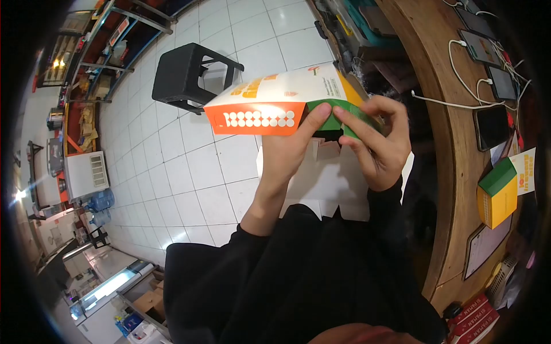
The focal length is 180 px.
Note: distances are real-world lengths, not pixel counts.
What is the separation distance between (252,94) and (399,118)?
147 millimetres

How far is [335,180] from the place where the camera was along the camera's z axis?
35.4 cm

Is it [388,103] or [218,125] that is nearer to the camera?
[388,103]

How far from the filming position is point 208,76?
3.549 ft

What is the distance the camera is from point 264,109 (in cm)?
16.6

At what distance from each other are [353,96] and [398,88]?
60.1cm

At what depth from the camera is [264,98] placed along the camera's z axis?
6.50 inches

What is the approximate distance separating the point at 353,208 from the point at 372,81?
1.897 ft

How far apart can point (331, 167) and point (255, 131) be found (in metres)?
0.219

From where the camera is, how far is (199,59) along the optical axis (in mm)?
634

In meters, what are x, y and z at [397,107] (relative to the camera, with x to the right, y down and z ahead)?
(0.107, -0.060, 0.128)

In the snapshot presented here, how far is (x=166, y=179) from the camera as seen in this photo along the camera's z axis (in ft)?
4.289

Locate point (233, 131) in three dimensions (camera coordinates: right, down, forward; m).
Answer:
(-0.050, -0.045, 0.180)

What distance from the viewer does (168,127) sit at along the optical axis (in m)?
1.212

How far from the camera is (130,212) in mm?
1505

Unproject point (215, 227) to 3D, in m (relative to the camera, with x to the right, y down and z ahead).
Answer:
(-0.530, 0.440, 1.301)

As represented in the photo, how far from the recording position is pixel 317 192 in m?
0.378

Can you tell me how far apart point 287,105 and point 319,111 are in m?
0.032

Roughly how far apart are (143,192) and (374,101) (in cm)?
202.0
